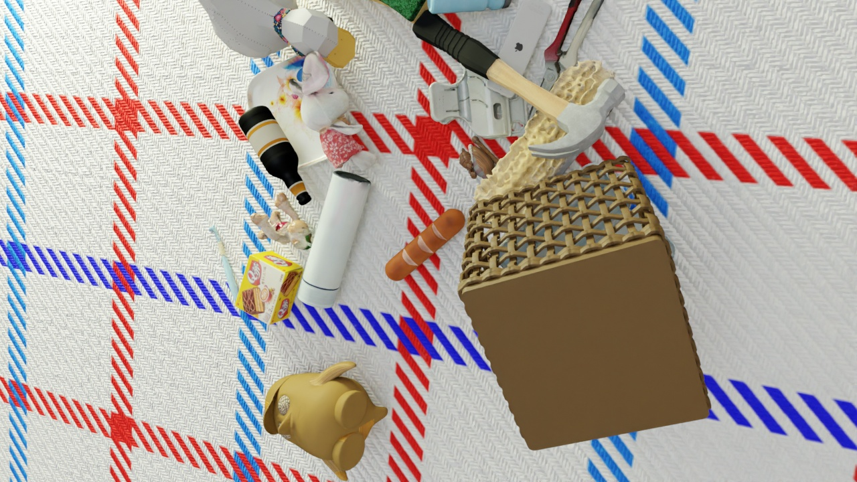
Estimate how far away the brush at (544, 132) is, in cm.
86.5
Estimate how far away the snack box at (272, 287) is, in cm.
110.0
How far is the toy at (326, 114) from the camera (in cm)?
97.7
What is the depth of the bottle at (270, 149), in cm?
104.5
